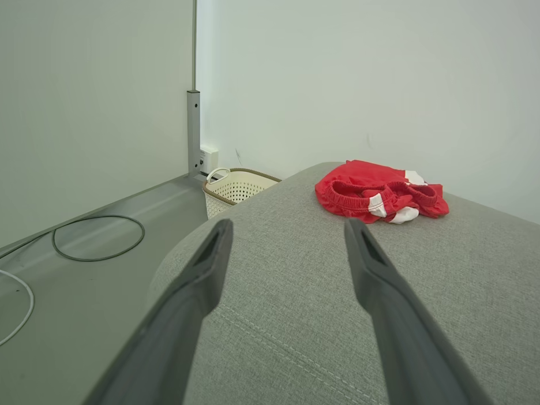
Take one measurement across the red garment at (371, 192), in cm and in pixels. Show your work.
Actual size ≈ 19.0 cm
Edges: (318, 182), (448, 208)
Size in the image = sqrt((448 - 318)^2 + (208 - 182)^2) = 133 px
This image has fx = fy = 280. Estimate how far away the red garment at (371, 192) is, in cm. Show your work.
Distance = focal length * actual size / size in the image = 280 * 19.0 / 133 = 40.0 cm
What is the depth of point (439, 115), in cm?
64.5
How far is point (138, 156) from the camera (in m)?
0.831
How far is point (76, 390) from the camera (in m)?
0.449
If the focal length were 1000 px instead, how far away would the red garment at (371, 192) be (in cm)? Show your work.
Distance = focal length * actual size / size in the image = 1000 * 19.0 / 133 = 142.9 cm
